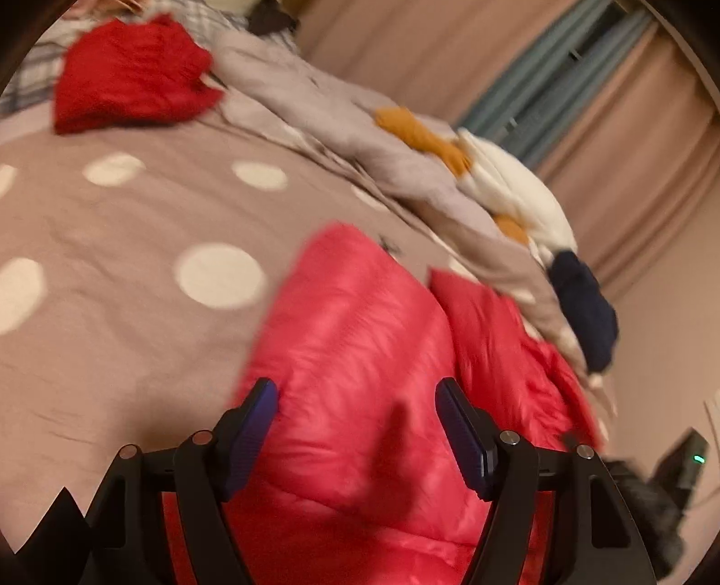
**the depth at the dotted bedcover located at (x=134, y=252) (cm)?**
15.6 cm.

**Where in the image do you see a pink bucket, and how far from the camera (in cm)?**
I don't see the pink bucket anywhere in the frame.

